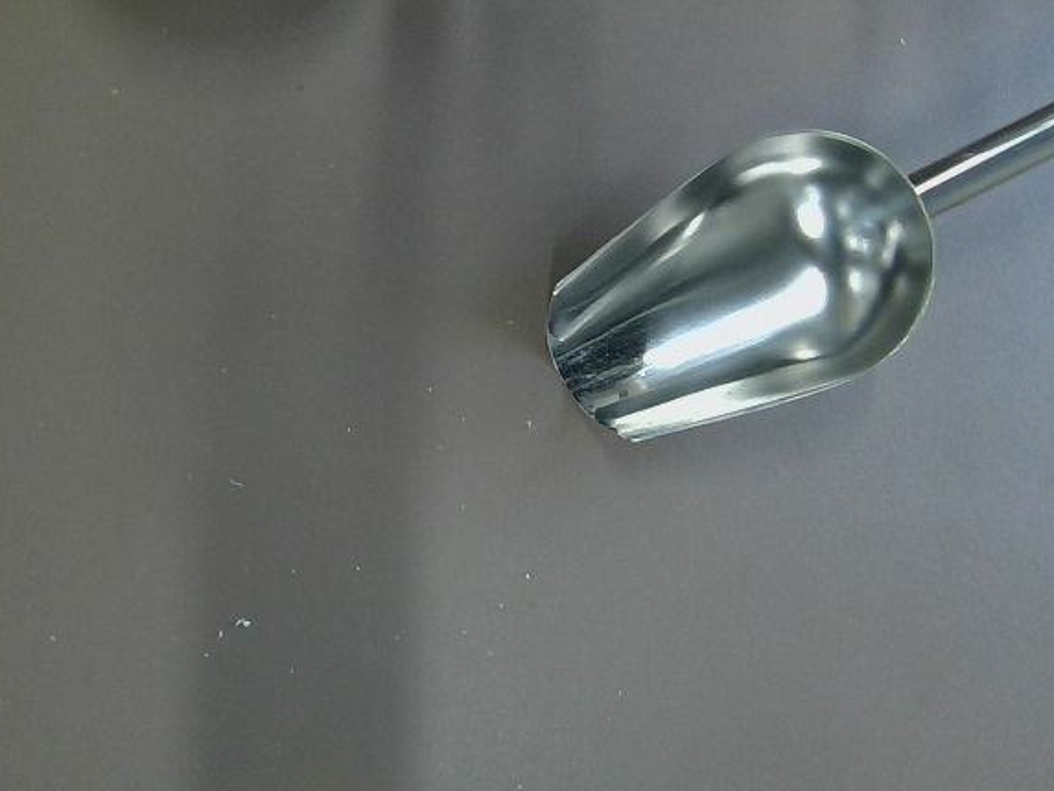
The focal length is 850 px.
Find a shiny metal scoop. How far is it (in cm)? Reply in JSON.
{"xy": [750, 284], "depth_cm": 33.3}
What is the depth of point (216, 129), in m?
0.358
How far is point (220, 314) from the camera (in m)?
0.356
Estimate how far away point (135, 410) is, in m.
0.355
